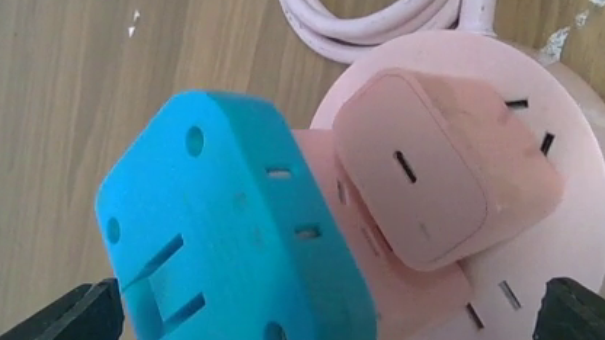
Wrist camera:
Would the left-right distance between the pink socket block at [450, 172] and the blue plug start shrinking if the pink socket block at [450, 172] rolled toward the left of the picture? yes
If the robot exchanged the positions of the blue plug and the pink socket block at [450, 172], would the pink socket block at [450, 172] appear on the right or left of the blue plug? left
